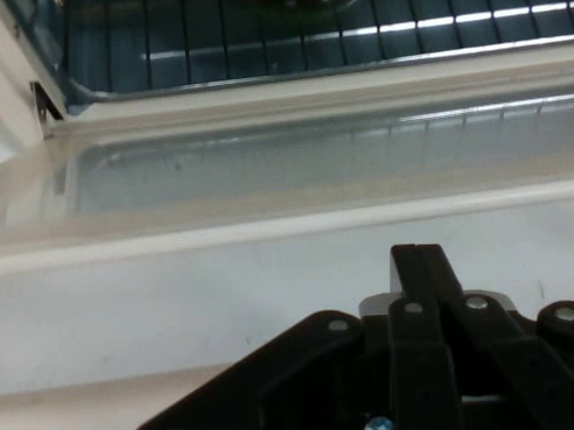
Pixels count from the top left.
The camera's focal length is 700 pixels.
- I'd like the distance from the camera to the point at (x=47, y=12). Round it. Reply in plain English.
- I'd say 15 inches.
- How far is the point at (x=76, y=364) away from the point at (x=47, y=12)? Round it. Reply in plain English.
- Looks like 8 inches.
- How far is the point at (x=56, y=159) from where the picture was taken? Round it. Reply in plain English.
- 16 inches, roughly.
- I'd like to know the distance between the point at (x=445, y=295) and the point at (x=56, y=159). Round it. Reply in plain English.
- Around 12 inches.
- Quick one: depth of the point at (x=445, y=295)? Round it. Reply in plain English.
- It's roughly 6 inches from the lens.
- distance camera the point at (x=371, y=76)
Round it. Reply in plain English.
- Depth: 16 inches.
